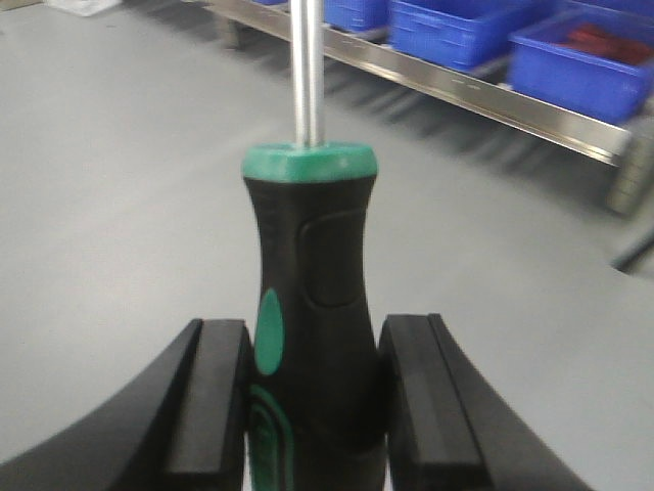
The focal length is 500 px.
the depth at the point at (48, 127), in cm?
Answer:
roughly 218.0cm
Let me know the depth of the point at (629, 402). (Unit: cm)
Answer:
roughly 115.4cm
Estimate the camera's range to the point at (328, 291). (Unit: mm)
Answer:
roughly 105mm
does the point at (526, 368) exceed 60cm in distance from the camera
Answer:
yes
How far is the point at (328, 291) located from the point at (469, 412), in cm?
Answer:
roughly 3.5cm
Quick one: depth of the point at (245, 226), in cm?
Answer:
roughly 165.4cm
